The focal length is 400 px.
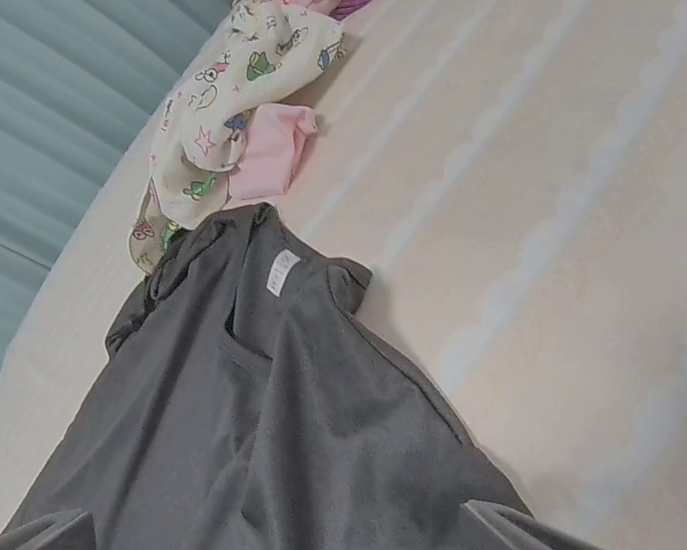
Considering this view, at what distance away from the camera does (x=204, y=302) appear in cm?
31.6

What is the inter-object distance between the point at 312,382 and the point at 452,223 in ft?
0.35

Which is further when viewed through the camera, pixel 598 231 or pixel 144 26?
pixel 144 26

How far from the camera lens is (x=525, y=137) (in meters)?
0.21

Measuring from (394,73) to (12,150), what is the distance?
5.275ft

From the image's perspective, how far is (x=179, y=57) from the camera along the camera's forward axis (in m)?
1.43

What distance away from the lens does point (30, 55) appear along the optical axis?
1111 mm

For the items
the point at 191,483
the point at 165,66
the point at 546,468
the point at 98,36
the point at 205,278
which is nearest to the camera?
the point at 546,468

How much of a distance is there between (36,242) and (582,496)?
1881 mm

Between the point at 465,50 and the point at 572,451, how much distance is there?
0.27 m

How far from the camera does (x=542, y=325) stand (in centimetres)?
15.6

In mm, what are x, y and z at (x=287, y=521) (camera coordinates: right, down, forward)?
(-22, 112, 162)

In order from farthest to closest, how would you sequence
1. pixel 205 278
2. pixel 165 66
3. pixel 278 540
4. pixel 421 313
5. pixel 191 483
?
pixel 165 66 > pixel 205 278 > pixel 191 483 > pixel 421 313 > pixel 278 540

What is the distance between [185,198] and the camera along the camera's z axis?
372mm

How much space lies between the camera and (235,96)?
1.098 ft

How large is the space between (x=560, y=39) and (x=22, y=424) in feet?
3.01

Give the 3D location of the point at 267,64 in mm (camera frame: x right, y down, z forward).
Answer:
(-68, -206, 368)

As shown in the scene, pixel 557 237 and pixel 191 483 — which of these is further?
pixel 191 483

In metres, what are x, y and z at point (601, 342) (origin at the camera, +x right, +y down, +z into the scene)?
(0.096, 0.023, 0.138)

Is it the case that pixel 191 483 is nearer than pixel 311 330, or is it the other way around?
pixel 311 330

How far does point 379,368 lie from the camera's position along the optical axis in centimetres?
17.9

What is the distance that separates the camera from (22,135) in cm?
120.8

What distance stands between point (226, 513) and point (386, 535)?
0.09 meters
